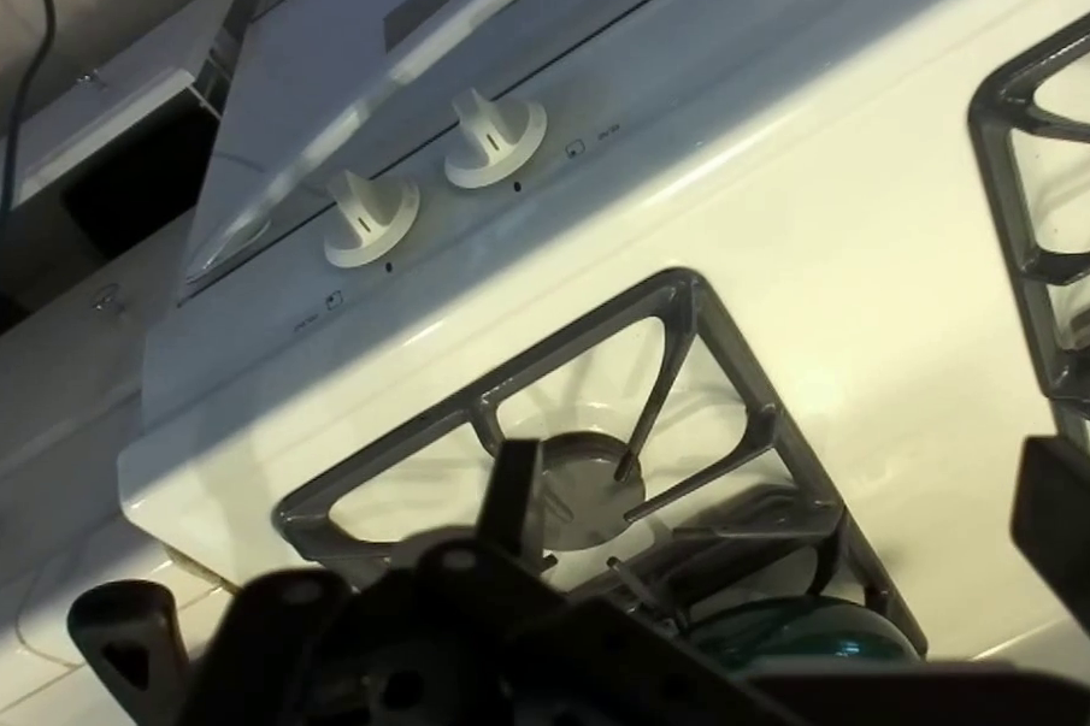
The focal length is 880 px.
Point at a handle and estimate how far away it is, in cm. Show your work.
Pixel: (121, 621)
Opposite edges: (100, 681), (177, 627)
Apparent span = √((177 - 100)² + (681 - 627)²) = 94 px
Physical span ≈ 3.7 cm
Distance = focal length · physical span / apparent span = 880 · 3.7 / 94 = 34.6 cm
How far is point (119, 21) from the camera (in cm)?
114.5
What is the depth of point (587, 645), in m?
0.09
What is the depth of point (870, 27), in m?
0.38
